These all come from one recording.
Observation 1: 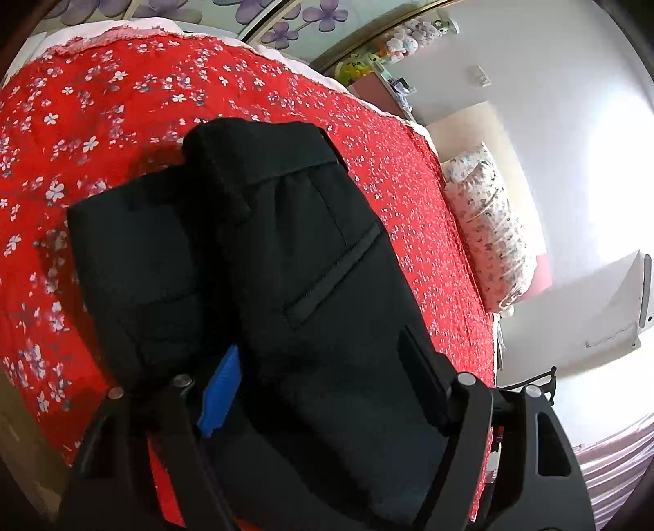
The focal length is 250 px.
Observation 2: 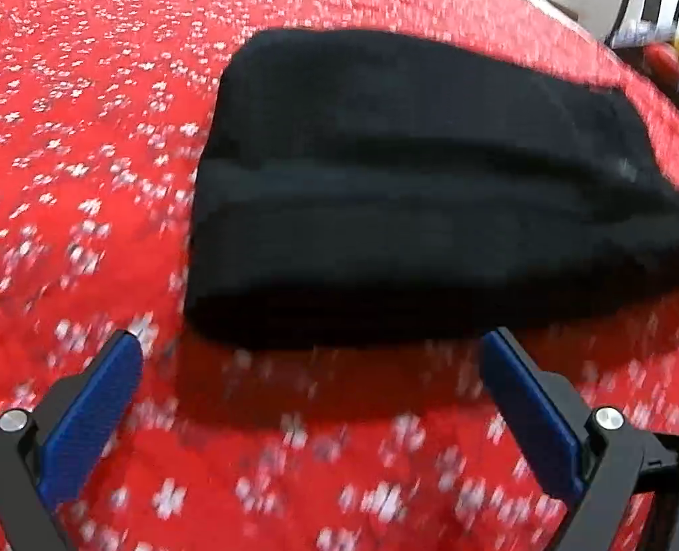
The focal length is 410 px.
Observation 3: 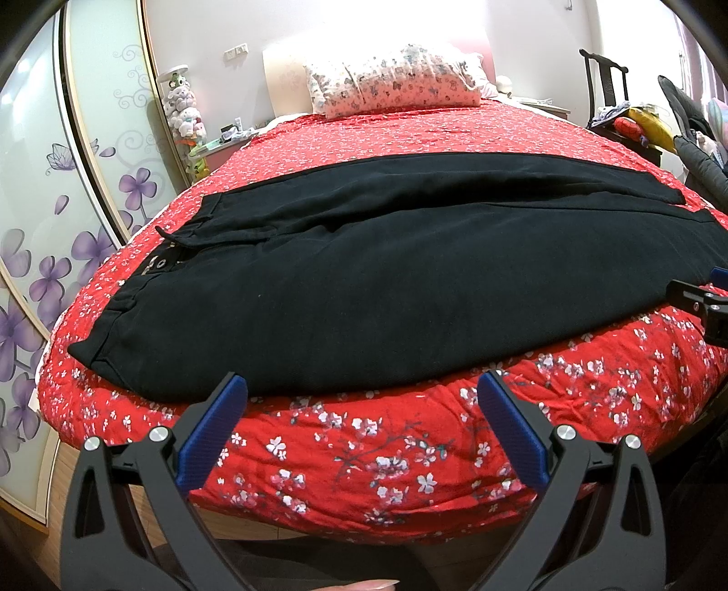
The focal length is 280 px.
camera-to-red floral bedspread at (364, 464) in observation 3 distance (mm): 106
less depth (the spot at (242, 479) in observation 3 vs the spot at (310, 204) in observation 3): spot at (242, 479) in observation 3
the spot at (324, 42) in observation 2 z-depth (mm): 205
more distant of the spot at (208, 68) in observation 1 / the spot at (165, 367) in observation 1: spot at (208, 68) in observation 1
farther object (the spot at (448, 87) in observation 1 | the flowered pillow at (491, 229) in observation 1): spot at (448, 87) in observation 1
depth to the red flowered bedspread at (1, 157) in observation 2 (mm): 167
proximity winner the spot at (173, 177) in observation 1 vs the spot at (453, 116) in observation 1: spot at (173, 177) in observation 1
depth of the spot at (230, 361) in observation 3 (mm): 141
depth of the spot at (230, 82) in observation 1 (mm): 162
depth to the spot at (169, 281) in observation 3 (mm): 215
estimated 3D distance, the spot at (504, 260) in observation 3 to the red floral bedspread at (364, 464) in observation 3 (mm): 147
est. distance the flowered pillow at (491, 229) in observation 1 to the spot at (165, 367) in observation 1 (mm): 1224
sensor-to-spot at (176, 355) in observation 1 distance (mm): 92
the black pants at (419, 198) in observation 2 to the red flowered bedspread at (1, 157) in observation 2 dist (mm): 225
